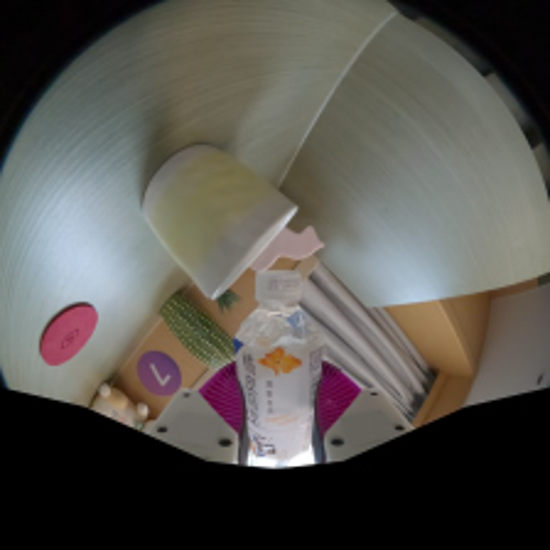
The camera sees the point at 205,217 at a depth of 11cm.
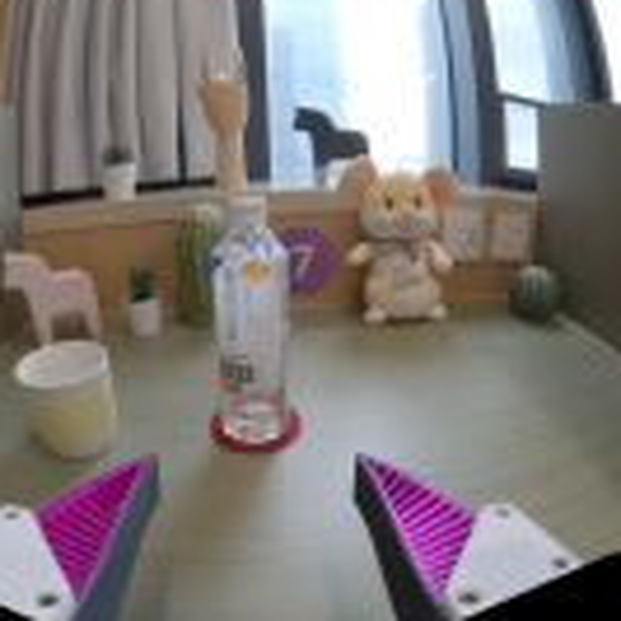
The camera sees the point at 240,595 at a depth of 21cm.
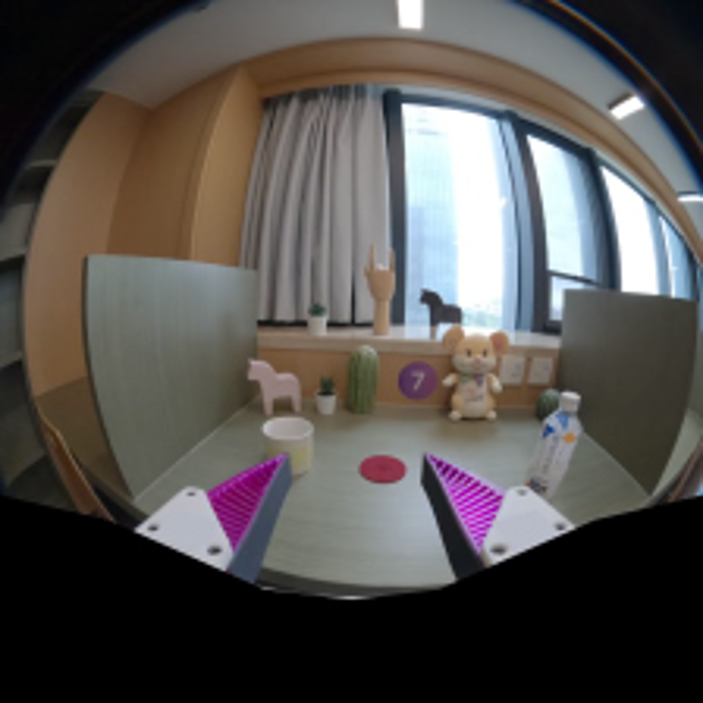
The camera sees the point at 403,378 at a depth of 80cm.
